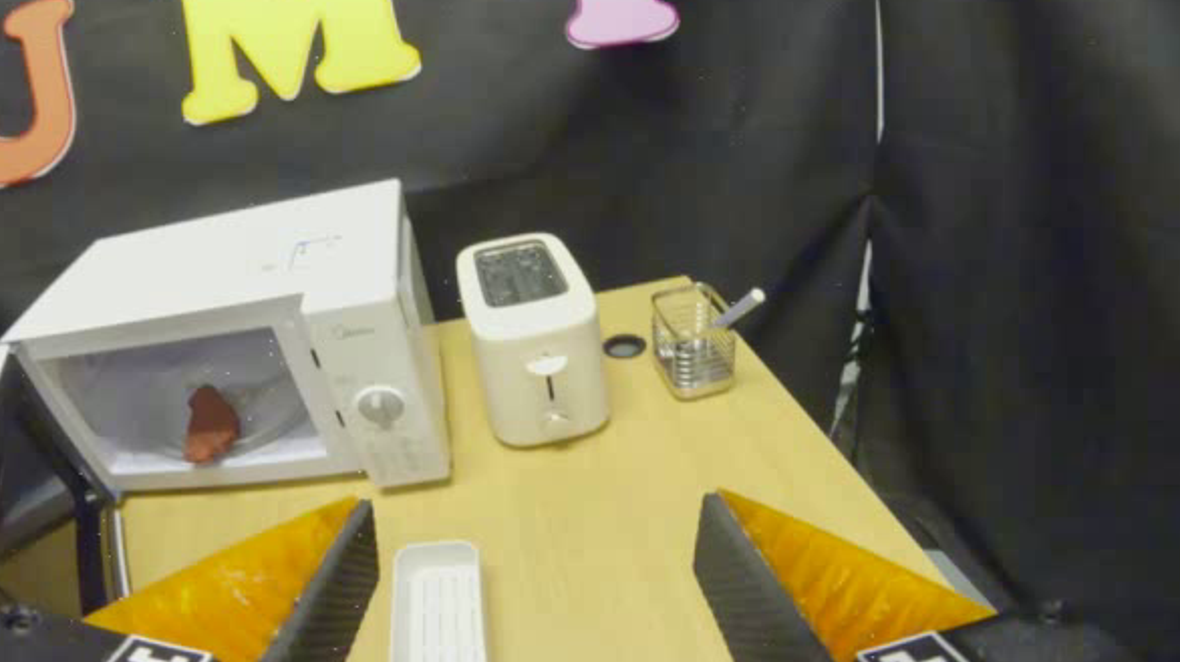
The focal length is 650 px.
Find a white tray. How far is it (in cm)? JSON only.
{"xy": [439, 616], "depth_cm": 44.9}
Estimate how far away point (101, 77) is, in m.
0.807
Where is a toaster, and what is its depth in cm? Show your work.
Pixel: (534, 335)
Edges: (473, 353), (599, 326)
Size in pixels = sqrt((599 - 473)^2 + (353 - 326)^2) = 129 px
Actual size: about 12.4 cm
Depth = focal length * actual size / size in pixels = 650 * 12.4 / 129 = 62.5 cm
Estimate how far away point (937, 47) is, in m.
0.789
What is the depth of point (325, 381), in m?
0.569
